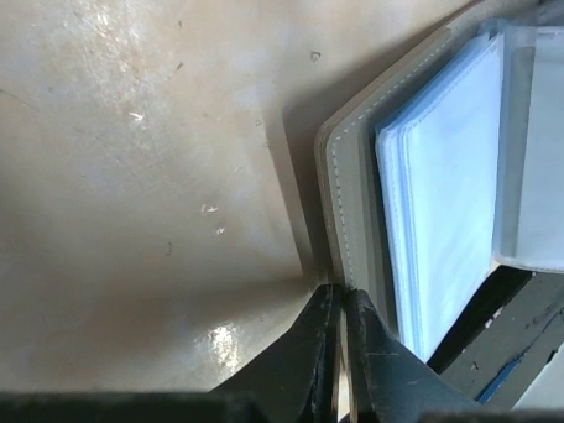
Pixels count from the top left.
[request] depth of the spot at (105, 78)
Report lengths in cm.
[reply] 9.2 cm.
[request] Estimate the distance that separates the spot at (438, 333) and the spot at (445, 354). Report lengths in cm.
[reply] 8.3 cm.
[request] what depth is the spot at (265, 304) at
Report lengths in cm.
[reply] 14.0 cm.
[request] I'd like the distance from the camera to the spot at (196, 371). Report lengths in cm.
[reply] 13.2 cm.
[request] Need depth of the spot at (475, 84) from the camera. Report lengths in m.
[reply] 0.144 m.
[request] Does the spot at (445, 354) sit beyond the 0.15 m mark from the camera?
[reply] Yes.
